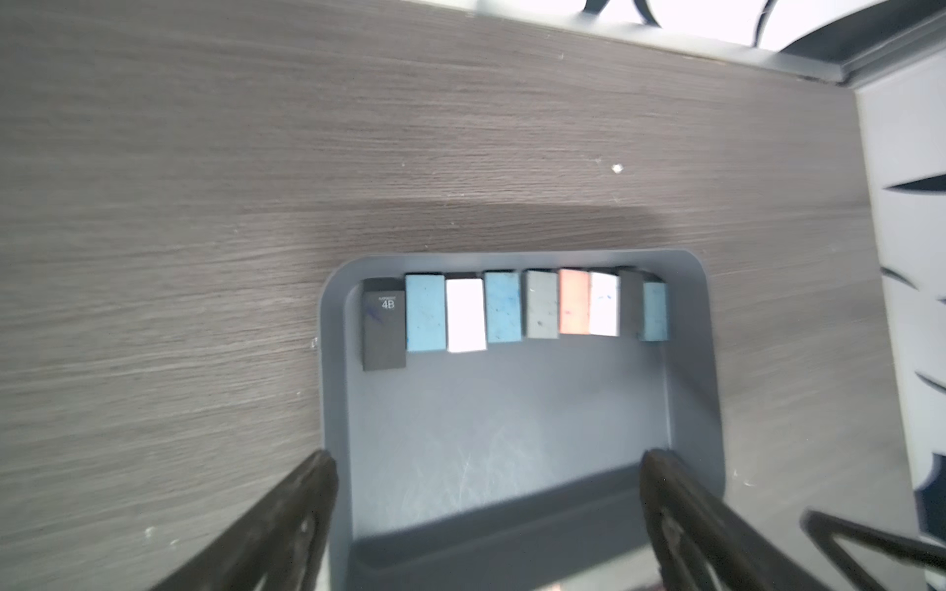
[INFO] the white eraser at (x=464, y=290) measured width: 2.5cm
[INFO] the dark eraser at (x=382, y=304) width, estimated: 2.5cm
